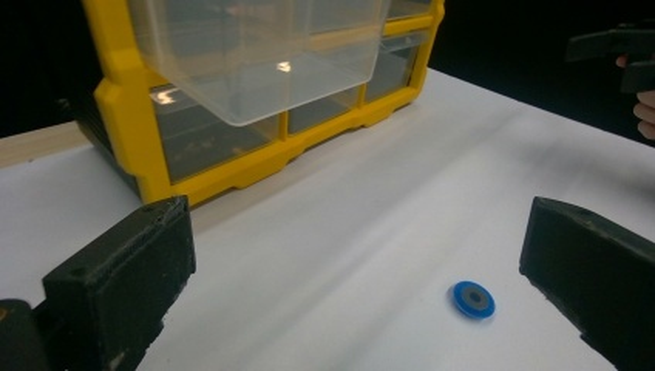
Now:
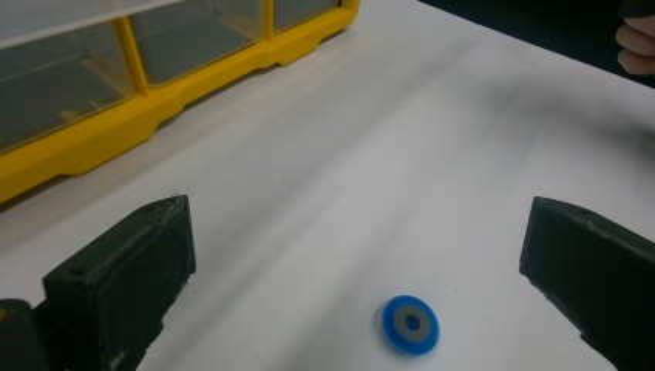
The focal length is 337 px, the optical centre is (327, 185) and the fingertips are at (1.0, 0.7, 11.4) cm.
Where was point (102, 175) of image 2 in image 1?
[253, 191]
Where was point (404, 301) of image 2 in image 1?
[468, 284]
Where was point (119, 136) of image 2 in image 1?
[266, 166]
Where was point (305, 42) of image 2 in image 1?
[383, 111]
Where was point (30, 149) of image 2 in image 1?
[219, 169]
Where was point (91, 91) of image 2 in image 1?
[250, 137]
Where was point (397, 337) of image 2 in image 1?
[465, 305]
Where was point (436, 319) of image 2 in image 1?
[491, 296]
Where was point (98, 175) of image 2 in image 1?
[250, 190]
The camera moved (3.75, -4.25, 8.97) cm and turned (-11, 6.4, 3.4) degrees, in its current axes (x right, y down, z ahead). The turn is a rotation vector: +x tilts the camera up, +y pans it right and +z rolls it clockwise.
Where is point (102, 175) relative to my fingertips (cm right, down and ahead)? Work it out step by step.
In image 1: (253, 191)
Lens distortion: small
Without the rotation = (253, 191) rotated by (11, -6.4, -3.4) degrees = (209, 131)
Parallax in x = 209 - 102 = 107 px
Pixels from centre = 209 - 327 = -118 px
Depth = (focal length * move right - pixels from centre * move ahead) / parallax = (337 * 3.75 - (-118) * 8.97) / 107 = (1263.75 - (-1058.46)) / 107 = 2322.21 / 107 = 21.7 cm
Right of the camera ≈ -14.7 cm
Down from the camera ≈ -0.7 cm
From the fingertips = (right, down, depth) - fingertips = (-14.7, -0.7, 21.7) - (1.0, 0.7, 11.4) = (-15.7, -1.4, 10.3) cm
Between the fingers? no
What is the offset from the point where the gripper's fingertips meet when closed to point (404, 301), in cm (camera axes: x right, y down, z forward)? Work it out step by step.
In image 1: (468, 284)
Lens distortion: small
Without the rotation = (468, 284) rotated by (11, -6.4, -3.4) degrees = (425, 207)
Parallax in y = 207 - 301 = -94 px
Pixels from centre = 207 - 185 = 22 px
Depth = (focal length * move down - pixels from centre * move ahead) / parallax = (337 * (-4.25) - 22 * 8.97) / (-94) = (-1432.25 - 197.34) / (-94) = -1629.59 / (-94) = 17.3 cm
Right of the camera = (x - centre x) * depth / focal length = (404 - 327) * 17.3 / 337 = 4.0 cm
Down from the camera = (y - centre y) * depth / focal length = (301 - 185) * 17.3 / 337 = 6.0 cm
From the fingertips = (right, down, depth) - fingertips = (4.0, 6.0, 17.3) - (1.0, 0.7, 11.4) = (3.0, 5.3, 5.9) cm
Between the fingers? no
